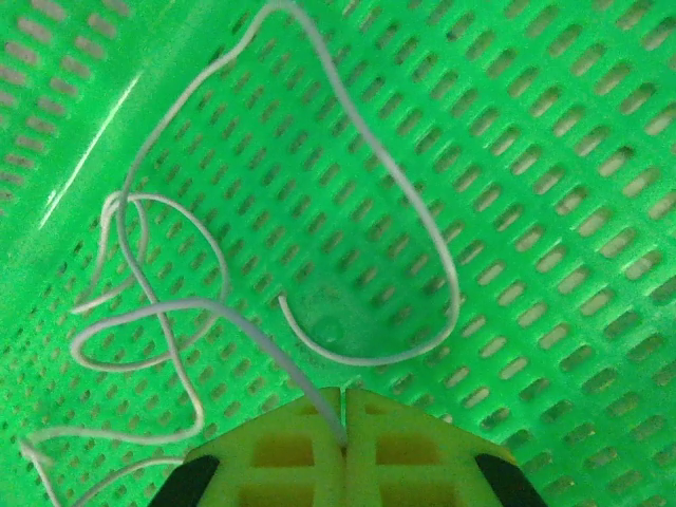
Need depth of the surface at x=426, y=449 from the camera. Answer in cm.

around 7.1 cm

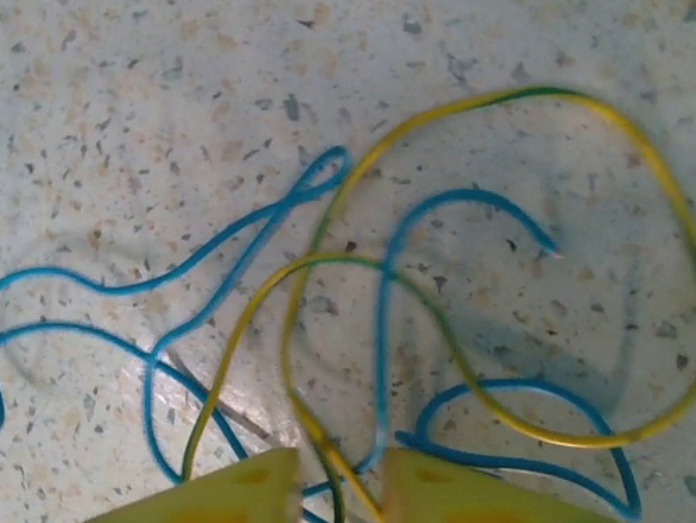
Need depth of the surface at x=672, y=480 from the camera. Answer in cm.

around 9.3 cm

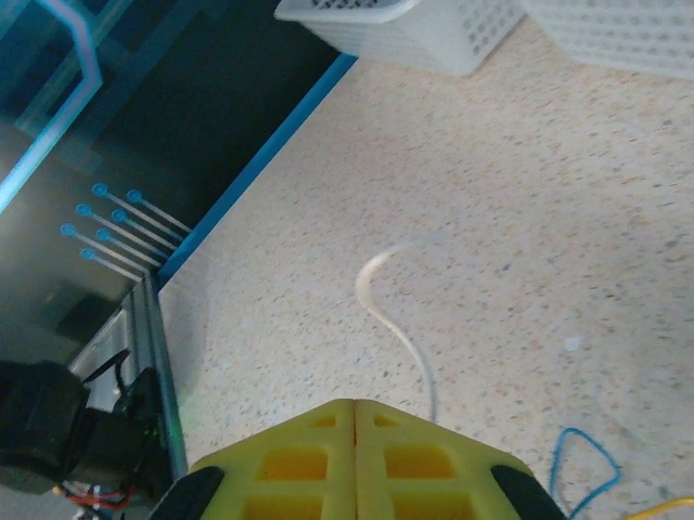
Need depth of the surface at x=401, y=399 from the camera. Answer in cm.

around 26.9 cm

